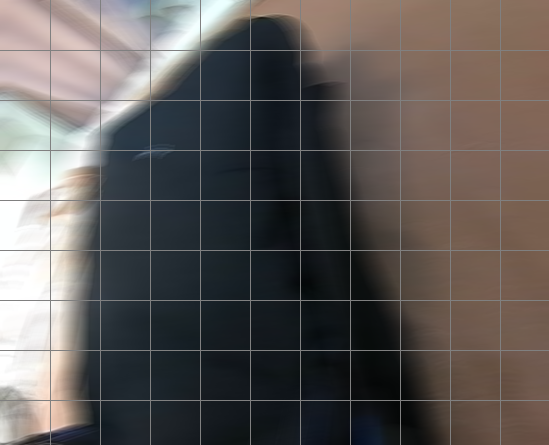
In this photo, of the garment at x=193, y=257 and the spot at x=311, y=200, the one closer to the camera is the spot at x=311, y=200.
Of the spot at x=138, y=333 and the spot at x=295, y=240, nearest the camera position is the spot at x=295, y=240.
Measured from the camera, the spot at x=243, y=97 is 20.8 cm away.
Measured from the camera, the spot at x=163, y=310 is 19.2 cm away.
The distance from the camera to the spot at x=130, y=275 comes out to 21.9 cm.
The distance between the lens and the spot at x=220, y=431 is 15.3 cm.
